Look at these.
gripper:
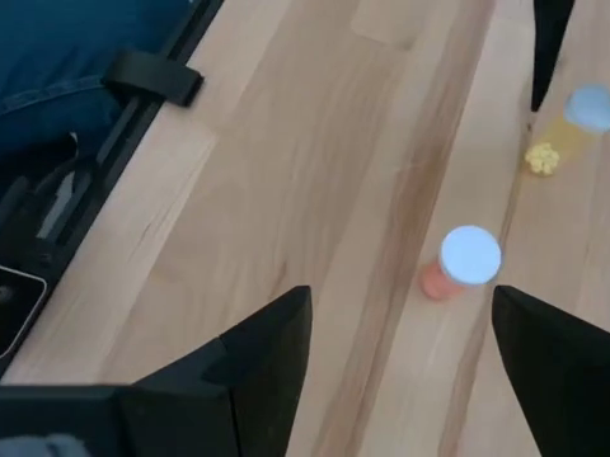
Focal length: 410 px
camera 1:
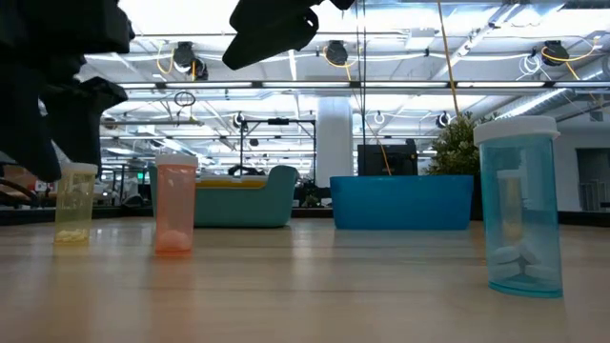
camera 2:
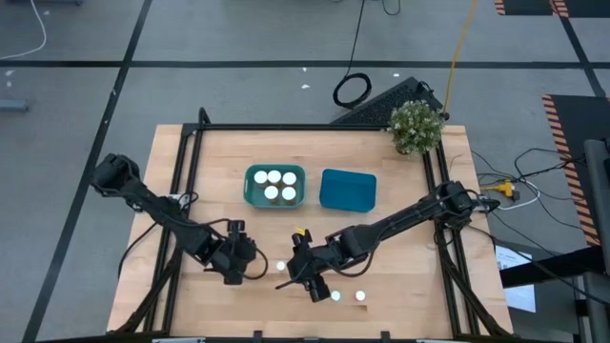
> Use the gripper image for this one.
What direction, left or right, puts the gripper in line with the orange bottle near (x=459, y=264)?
Right
